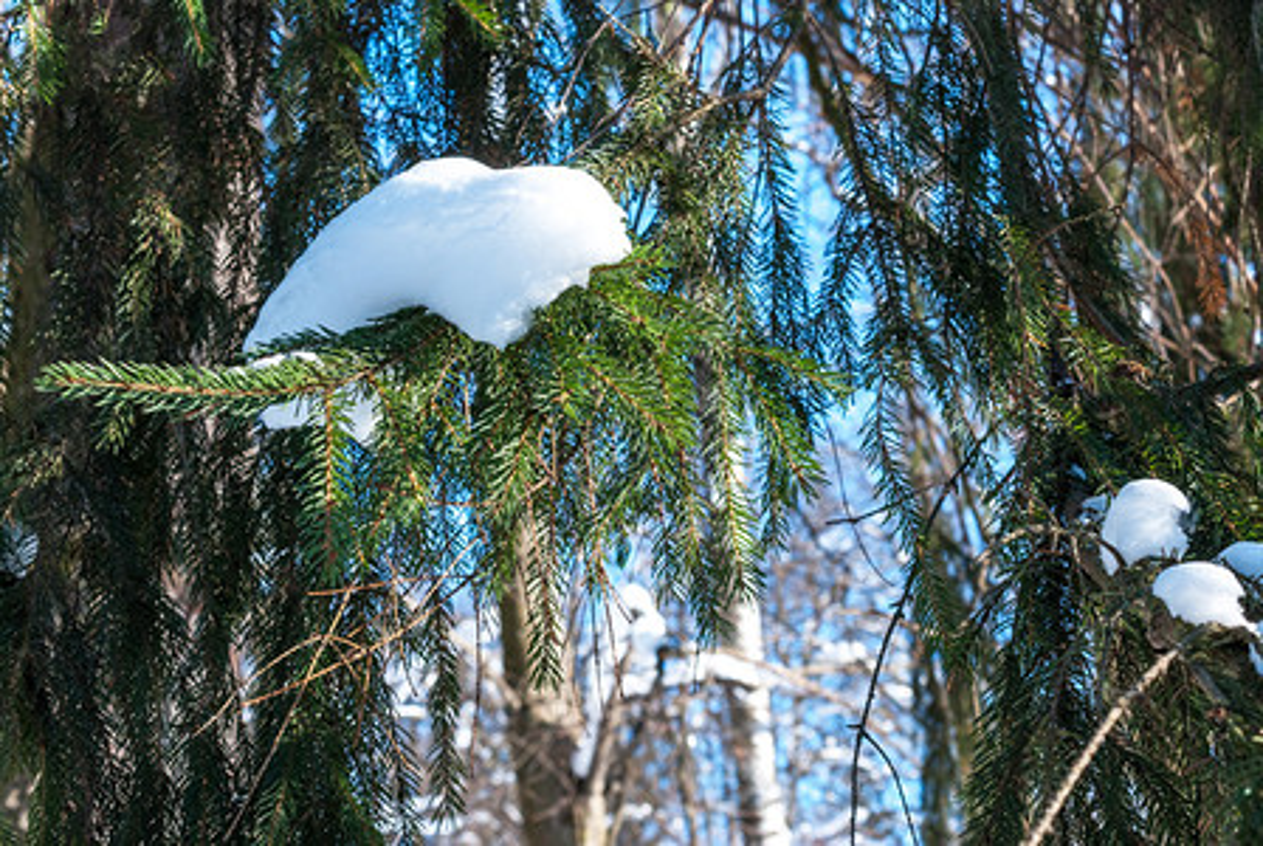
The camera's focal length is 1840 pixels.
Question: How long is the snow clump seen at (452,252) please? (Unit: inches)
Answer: It's about 11.4 in long.

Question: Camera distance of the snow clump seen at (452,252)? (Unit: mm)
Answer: I'd estimate 1423 mm.

